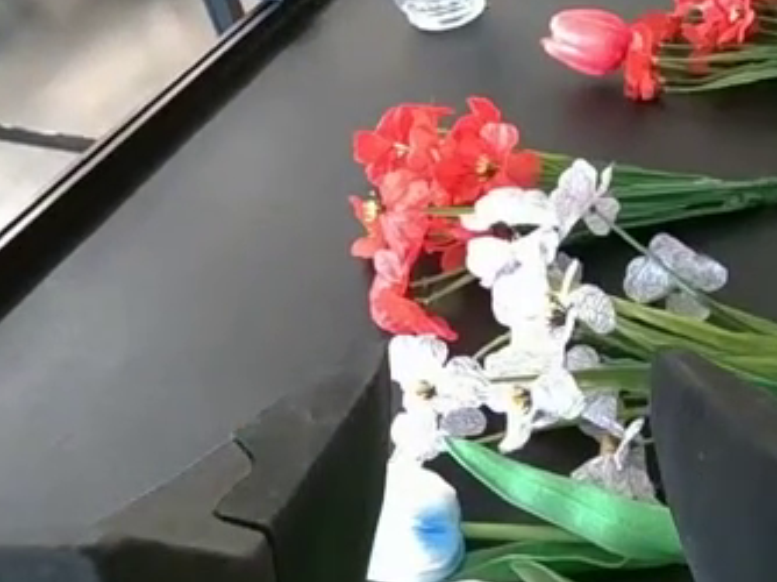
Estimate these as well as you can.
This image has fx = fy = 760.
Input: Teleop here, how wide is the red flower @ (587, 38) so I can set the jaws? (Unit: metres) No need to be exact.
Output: 0.04m or so.
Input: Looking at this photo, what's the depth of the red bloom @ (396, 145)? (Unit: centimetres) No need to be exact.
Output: The camera is 37cm from the red bloom @ (396, 145).
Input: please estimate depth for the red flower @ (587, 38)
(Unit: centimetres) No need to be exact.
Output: Estimated at 41cm.
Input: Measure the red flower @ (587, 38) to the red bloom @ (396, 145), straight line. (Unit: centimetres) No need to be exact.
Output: About 12cm, straight-line.
